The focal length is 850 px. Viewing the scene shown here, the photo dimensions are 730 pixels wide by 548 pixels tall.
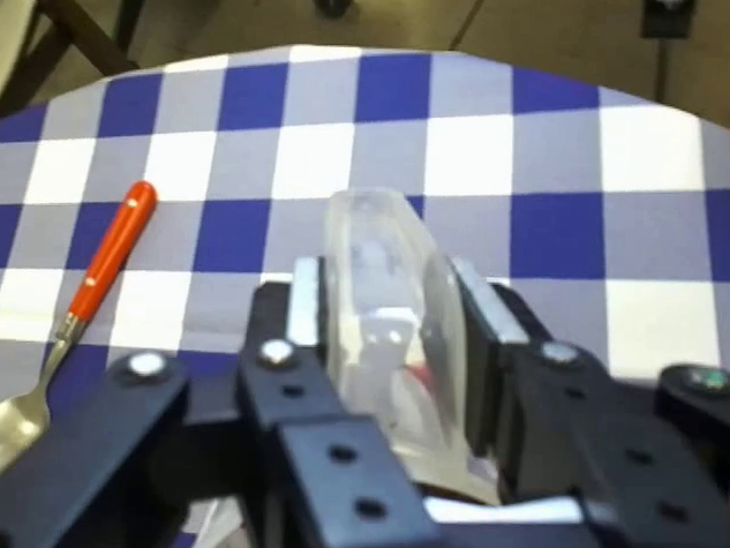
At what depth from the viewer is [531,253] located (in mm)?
433

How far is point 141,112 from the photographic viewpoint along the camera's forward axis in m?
0.53

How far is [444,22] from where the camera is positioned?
4.989 ft

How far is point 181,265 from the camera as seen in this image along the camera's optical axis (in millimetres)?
479

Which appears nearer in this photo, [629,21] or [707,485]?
[707,485]

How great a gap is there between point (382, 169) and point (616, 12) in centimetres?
111.2

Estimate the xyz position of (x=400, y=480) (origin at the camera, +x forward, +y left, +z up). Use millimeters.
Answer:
(97, -4, -23)

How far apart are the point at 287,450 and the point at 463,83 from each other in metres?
0.40

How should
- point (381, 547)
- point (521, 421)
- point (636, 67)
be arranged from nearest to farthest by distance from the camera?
point (381, 547), point (521, 421), point (636, 67)

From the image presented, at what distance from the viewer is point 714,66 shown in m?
1.37

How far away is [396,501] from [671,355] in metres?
0.33

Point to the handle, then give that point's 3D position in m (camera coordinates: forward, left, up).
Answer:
(381, 329), at (0.141, -0.002, -0.009)

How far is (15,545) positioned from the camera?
86mm

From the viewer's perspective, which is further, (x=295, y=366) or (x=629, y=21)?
(x=629, y=21)

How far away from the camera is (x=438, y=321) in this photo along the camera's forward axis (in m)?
0.15

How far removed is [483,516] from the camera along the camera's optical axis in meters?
0.10

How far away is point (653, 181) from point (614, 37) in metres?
1.08

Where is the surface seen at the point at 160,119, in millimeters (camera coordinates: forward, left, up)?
(522, 129, 98)
